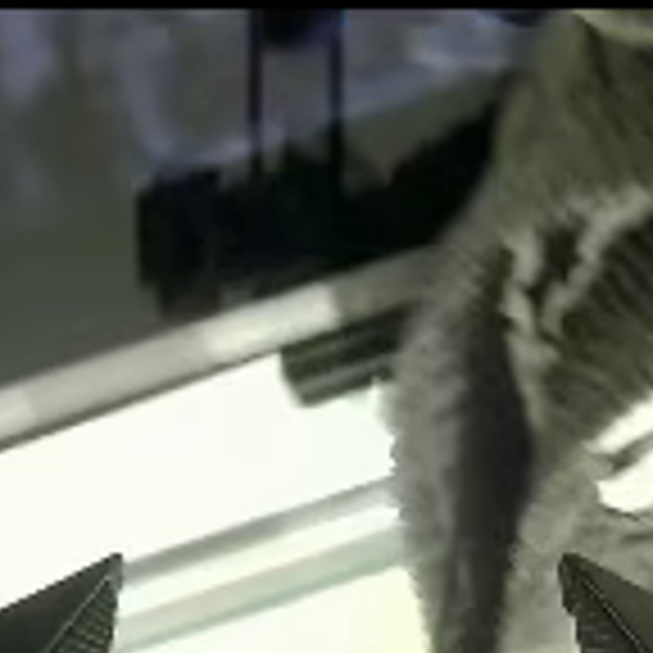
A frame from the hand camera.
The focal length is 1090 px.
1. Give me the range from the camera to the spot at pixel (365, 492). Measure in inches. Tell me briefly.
11.5 in, roughly.
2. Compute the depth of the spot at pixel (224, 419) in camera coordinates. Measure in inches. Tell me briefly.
11.2 in.
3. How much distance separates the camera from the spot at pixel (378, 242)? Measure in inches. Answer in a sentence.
I'd say 10.6 in.
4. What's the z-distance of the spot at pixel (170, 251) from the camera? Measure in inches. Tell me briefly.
10.6 in, roughly.
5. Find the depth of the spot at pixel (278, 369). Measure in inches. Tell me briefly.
About 11.0 in.
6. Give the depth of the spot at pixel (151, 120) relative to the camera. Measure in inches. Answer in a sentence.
The spot at pixel (151, 120) sits about 10.2 in away.
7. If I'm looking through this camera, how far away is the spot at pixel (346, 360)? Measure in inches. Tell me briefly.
Somewhere near 11.0 in.
